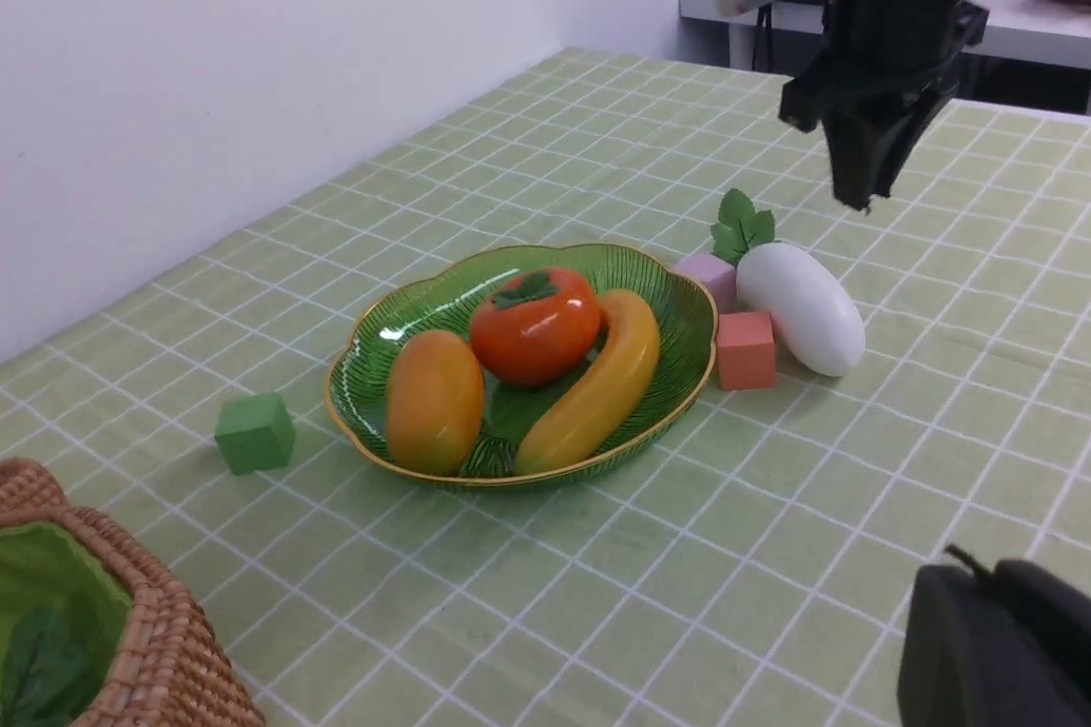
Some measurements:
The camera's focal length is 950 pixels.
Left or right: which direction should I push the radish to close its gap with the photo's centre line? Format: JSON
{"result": "left"}
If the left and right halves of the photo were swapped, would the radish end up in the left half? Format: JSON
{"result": "yes"}
